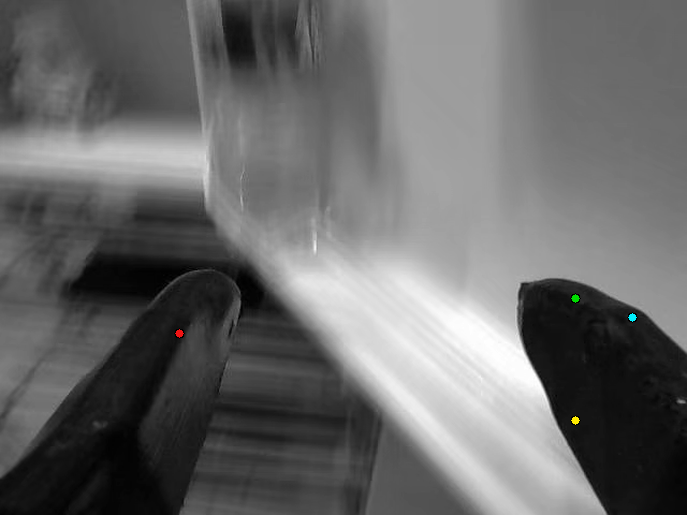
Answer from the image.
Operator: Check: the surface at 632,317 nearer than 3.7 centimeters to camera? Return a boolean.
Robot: false
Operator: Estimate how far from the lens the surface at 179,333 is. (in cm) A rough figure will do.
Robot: The distance between the lens and the surface at 179,333 is 7 centimeters.
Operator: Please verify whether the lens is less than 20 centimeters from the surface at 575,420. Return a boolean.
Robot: true
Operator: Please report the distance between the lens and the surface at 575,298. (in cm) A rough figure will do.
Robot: The camera depth at the surface at 575,298 is 8 centimeters.
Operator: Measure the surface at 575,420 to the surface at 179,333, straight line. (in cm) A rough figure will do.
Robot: Measured in 3D, the distance from the surface at 575,420 to the surface at 179,333 is 7 centimeters.
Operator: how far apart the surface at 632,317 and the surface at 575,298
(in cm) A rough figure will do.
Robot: Between the surface at 632,317 and the surface at 575,298, the distance is 1 centimeter.
